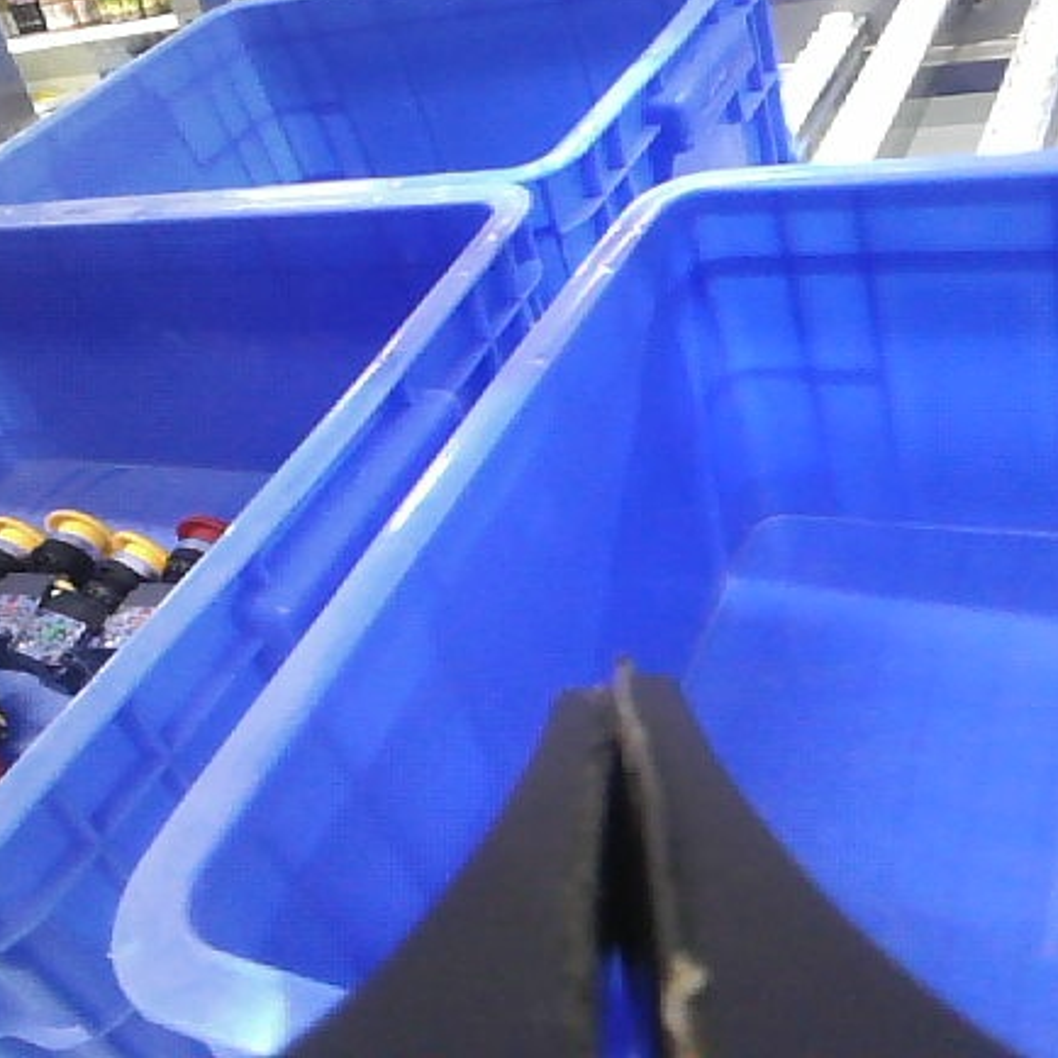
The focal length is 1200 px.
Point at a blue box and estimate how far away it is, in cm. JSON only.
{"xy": [571, 57], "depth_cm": 78.6}
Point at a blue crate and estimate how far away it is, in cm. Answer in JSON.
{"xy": [264, 357], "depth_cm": 58.6}
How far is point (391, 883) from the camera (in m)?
0.304
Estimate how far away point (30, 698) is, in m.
0.556
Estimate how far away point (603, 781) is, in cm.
9.3
